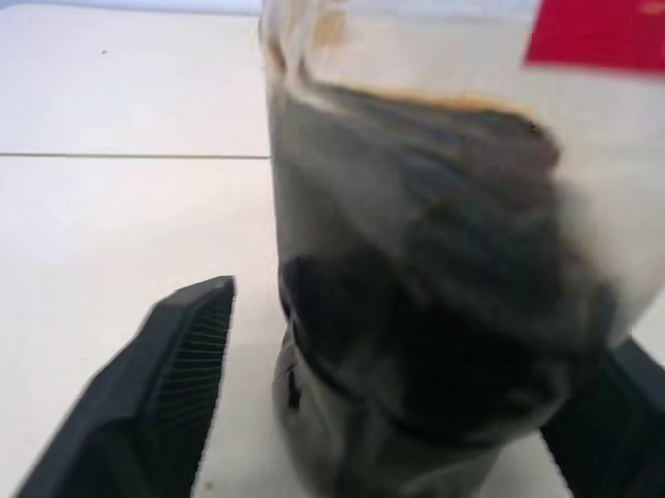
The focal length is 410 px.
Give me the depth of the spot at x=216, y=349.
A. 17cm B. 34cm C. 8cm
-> C
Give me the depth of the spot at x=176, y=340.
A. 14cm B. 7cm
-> B
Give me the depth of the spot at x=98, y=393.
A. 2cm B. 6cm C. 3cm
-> B
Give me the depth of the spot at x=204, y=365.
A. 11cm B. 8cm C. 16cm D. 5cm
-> B
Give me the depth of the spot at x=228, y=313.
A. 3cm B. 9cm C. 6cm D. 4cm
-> B
